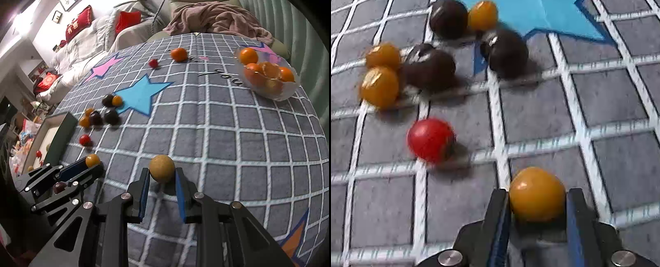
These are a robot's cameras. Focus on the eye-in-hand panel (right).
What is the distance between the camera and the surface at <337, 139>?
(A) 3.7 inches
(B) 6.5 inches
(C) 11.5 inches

B

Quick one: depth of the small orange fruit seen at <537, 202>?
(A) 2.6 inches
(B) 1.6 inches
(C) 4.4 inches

C

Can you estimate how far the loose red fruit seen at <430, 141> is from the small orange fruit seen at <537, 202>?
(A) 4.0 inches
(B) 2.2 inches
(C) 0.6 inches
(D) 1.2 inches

B

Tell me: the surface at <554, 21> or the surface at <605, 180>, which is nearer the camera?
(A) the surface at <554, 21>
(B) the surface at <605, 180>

B

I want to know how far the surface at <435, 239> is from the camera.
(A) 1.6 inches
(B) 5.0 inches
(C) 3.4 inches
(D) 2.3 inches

B

